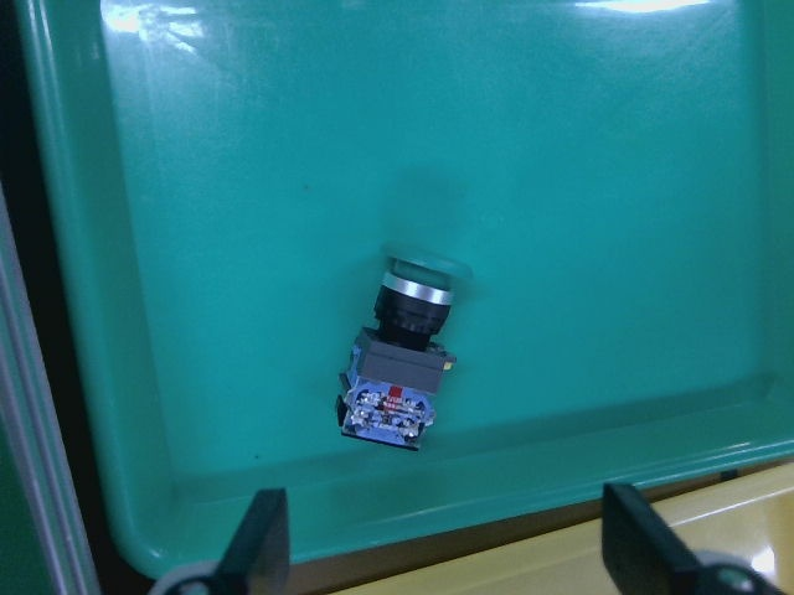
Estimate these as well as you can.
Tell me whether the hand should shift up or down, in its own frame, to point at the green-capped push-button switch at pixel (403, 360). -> up
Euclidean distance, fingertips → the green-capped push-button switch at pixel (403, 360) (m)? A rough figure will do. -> 0.06
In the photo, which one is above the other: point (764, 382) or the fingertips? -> point (764, 382)
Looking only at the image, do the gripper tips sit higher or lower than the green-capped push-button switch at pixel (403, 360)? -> lower
